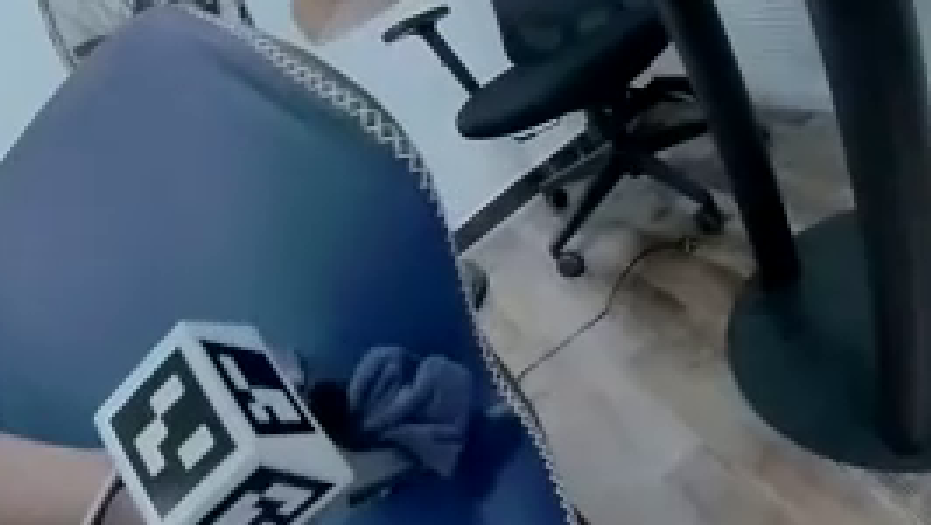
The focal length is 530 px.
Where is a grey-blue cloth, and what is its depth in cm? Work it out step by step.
Pixel: (407, 400)
Edge pixels: (347, 384), (470, 425)
Apparent size = √((470 − 347)² + (425 − 384)²) = 130 px
Actual size ≈ 8.3 cm
Distance from the camera = focal length × actual size / apparent size = 530 × 8.3 / 130 = 33.8 cm
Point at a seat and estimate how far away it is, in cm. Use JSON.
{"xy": [575, 8], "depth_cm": 125.0}
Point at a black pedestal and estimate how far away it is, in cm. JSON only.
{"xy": [817, 348], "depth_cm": 75.2}
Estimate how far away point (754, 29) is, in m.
1.21
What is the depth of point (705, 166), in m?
1.26
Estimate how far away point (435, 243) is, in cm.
30.8
